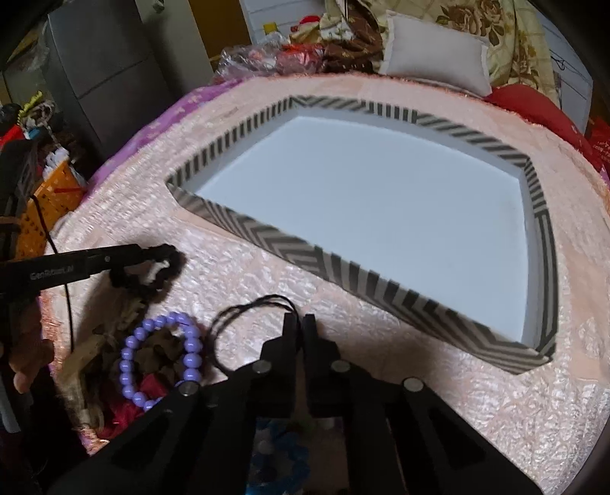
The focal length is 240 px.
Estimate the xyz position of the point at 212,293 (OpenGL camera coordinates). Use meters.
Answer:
(-0.058, -0.024, -0.159)

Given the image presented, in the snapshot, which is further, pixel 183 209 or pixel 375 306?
pixel 183 209

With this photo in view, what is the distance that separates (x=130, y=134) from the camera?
917mm

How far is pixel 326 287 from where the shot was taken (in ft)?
0.478

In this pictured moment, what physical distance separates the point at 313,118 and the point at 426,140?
16.0cm

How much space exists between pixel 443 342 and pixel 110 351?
0.213 meters

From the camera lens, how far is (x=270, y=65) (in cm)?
67.9

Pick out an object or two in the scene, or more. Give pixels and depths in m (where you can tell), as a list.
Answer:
- orange basket (50,198)
- striped tray (381,288): 0.106 m
- thin black hair tie (244,314)
- whole purple bead bracelet (160,360)

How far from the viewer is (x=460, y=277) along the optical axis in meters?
0.127

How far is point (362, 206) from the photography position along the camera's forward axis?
0.176 m

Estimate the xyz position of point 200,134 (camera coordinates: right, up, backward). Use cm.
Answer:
(-17.6, 23.7, -36.5)

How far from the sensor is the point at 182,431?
0.047 meters

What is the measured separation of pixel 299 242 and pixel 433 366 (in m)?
0.103

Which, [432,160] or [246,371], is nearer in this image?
[246,371]

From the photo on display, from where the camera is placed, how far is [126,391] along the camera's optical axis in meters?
0.097

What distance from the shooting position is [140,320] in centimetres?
15.2

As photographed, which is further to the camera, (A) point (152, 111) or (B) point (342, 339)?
(A) point (152, 111)

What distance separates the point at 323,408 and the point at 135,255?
177 mm
